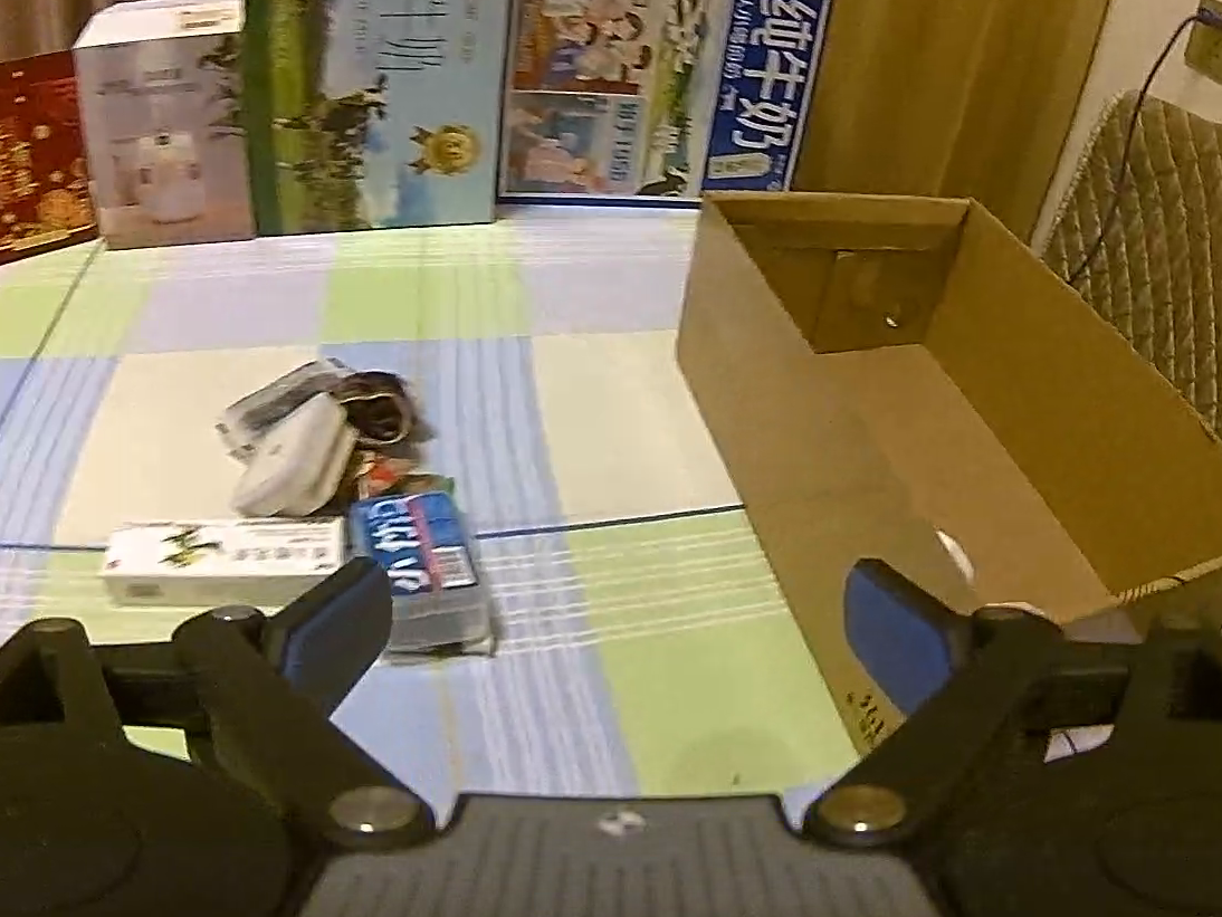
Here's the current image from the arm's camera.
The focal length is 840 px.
from the camera's view, the cardboard box at [893, 372] is, relative to the blue label at [414, 538], on the right.
the cardboard box at [893, 372] is the destination; in depth from the camera, the blue label at [414, 538] goes farther
Sliding the blue label at [414, 538] over to the cardboard box at [893, 372] would move it in the image in this vertical direction: up.
